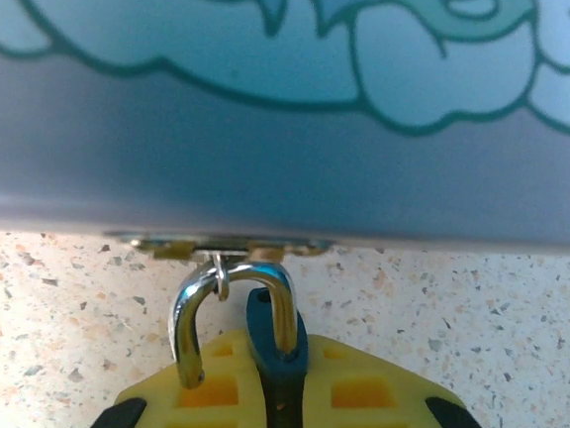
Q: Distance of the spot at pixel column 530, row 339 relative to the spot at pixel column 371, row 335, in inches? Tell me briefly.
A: Best guess: 2.2 inches.
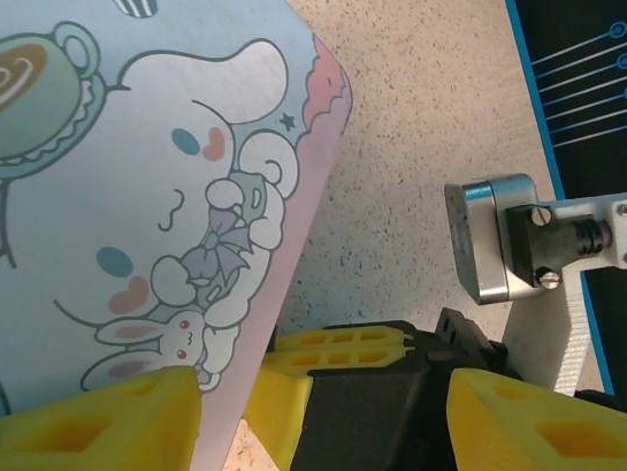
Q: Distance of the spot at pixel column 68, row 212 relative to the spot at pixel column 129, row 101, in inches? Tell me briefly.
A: Best guess: 1.2 inches.
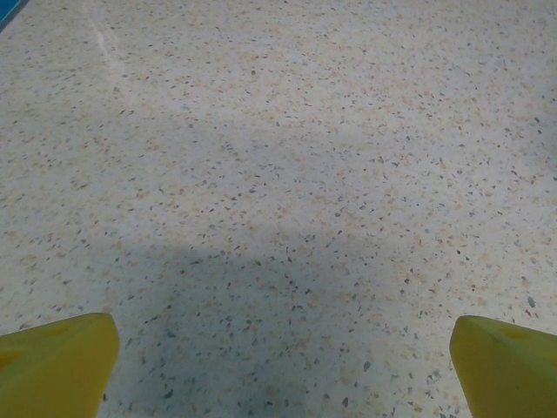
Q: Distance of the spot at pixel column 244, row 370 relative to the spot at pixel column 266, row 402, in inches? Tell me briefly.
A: Best guess: 0.7 inches.
